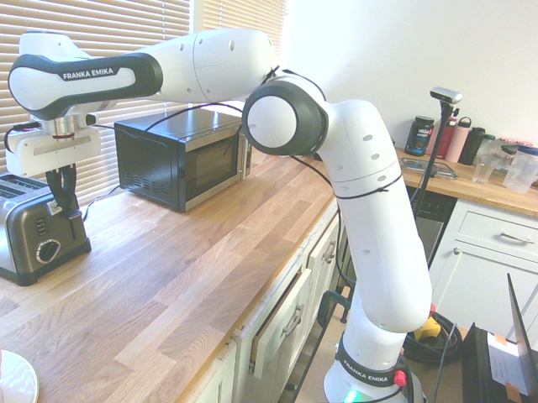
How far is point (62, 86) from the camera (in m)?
0.494
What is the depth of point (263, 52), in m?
0.472
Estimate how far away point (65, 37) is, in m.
0.594
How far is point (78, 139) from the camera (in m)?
0.715
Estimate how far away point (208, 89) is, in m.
0.505
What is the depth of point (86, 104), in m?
0.568
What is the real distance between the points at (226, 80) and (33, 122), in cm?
40.8
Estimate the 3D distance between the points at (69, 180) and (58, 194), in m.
0.037
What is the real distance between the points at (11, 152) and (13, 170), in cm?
3.4
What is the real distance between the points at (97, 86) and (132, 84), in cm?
5.5
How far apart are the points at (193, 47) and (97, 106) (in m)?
0.241
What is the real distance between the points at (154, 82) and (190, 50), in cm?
7.1
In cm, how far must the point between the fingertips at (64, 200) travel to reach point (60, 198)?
2.6
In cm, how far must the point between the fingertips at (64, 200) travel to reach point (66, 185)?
3.4
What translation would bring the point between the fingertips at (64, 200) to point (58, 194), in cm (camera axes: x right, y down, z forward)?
0.7, -1.3, -3.1
